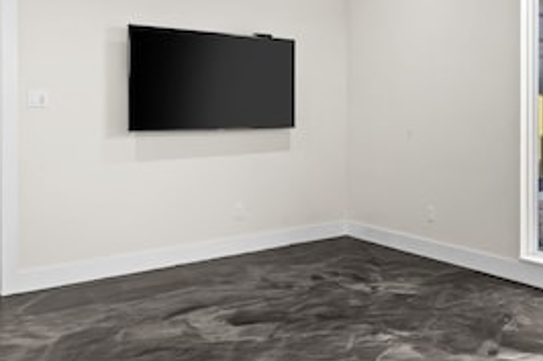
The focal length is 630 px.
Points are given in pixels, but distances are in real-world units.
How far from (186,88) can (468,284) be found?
8.85 ft

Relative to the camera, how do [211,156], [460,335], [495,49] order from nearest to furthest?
[460,335], [495,49], [211,156]

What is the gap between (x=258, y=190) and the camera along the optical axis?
5.81 metres

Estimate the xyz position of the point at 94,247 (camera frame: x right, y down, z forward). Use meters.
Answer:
(-1.24, 0.47, 5.20)

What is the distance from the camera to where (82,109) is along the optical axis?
5052mm

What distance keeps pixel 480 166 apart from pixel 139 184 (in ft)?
8.71

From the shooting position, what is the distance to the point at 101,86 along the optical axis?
511 cm

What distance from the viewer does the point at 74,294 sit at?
15.8 ft

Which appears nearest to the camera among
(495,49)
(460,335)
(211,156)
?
(460,335)

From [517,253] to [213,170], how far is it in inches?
103

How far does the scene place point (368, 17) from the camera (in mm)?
5780

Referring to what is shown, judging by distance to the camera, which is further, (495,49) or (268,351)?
(495,49)

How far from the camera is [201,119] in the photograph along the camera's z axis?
5.41m

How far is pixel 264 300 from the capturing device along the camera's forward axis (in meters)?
4.37

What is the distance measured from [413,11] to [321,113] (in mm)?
1379

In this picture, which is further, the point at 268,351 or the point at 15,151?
the point at 15,151

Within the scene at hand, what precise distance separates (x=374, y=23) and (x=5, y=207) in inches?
127

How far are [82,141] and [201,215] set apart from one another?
3.61 ft

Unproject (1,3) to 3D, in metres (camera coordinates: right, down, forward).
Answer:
(-1.78, -1.24, 4.73)

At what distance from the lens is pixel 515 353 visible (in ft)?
10.4

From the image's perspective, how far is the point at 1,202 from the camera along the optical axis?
4.83m

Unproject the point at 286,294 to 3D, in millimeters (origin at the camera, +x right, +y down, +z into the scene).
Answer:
(138, 755, 4456)
